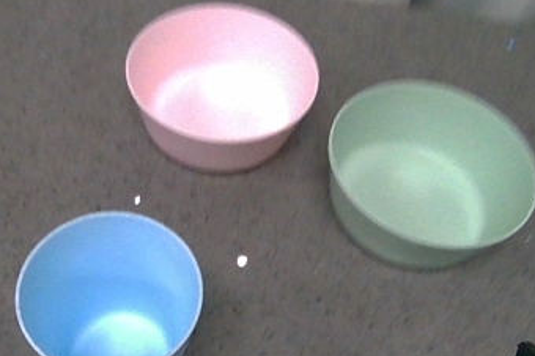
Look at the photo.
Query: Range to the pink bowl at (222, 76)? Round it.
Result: I'd estimate 43 cm.
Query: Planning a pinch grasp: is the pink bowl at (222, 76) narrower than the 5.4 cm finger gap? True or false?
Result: False.
